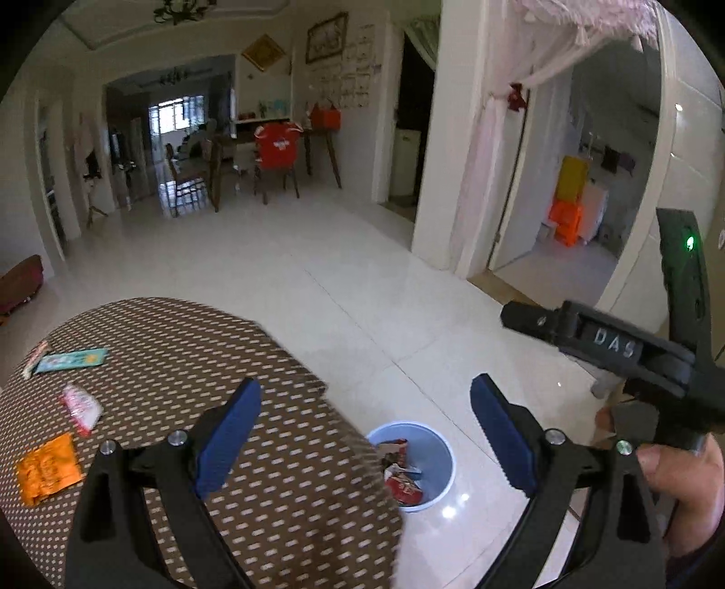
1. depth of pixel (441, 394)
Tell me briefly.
1.01 m, roughly.
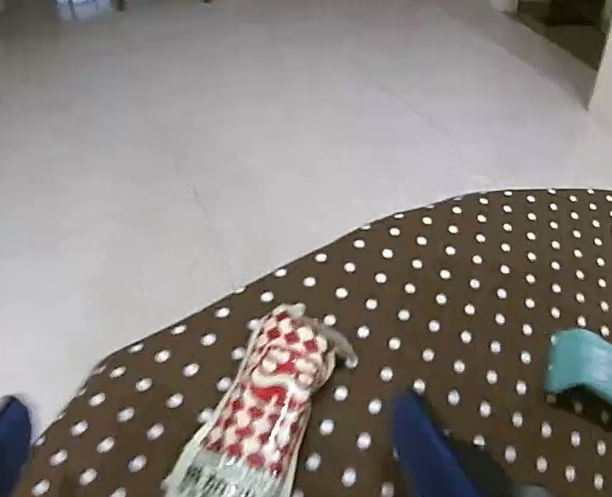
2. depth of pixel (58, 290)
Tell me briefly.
1.01 m, roughly.
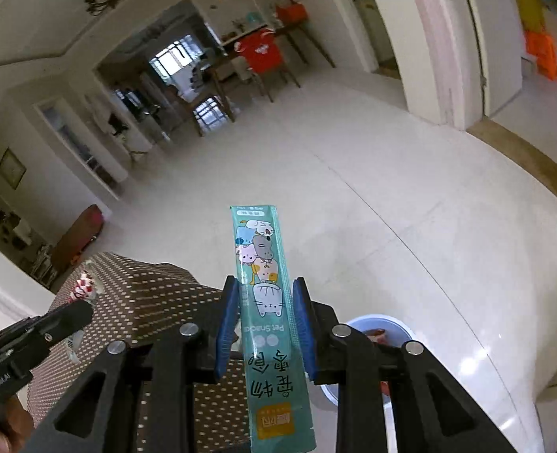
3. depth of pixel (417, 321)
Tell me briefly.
0.67 m, roughly.
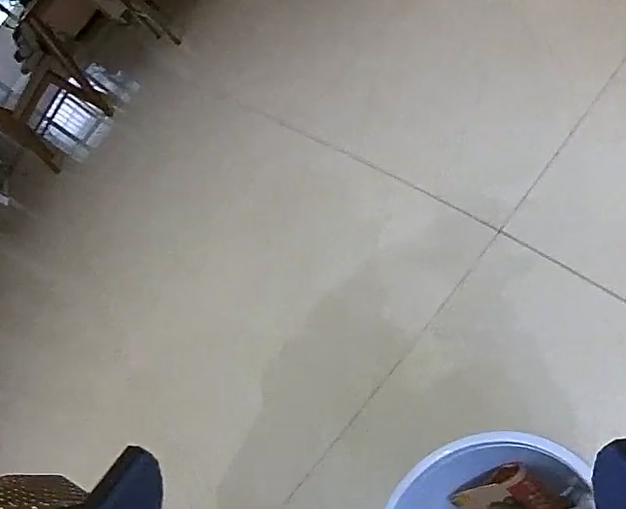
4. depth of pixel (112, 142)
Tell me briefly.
2.38 m, roughly.
